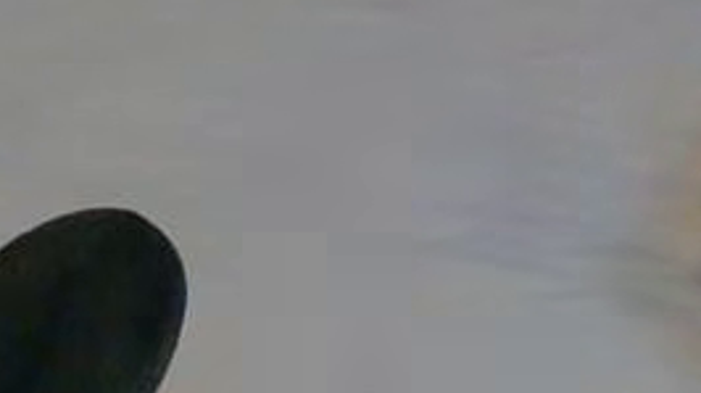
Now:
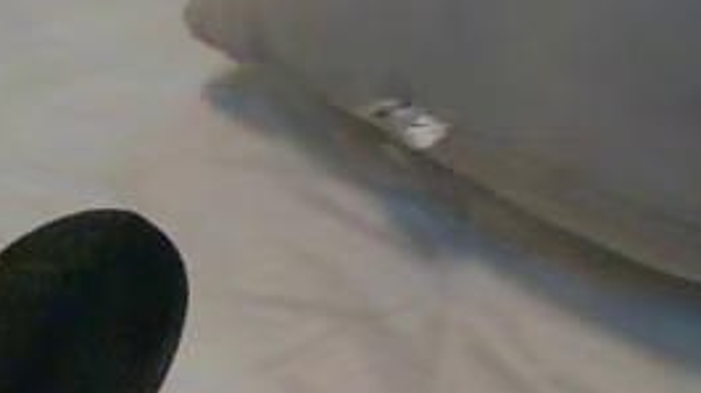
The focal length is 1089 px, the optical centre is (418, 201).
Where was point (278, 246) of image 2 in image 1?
out of view
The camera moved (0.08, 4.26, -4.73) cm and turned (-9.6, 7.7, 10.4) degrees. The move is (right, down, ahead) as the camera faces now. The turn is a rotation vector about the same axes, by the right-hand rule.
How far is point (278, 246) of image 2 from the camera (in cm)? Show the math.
Same point in image 1: out of view, so can't triangulate
Estimated depth ≈ 37.3 cm
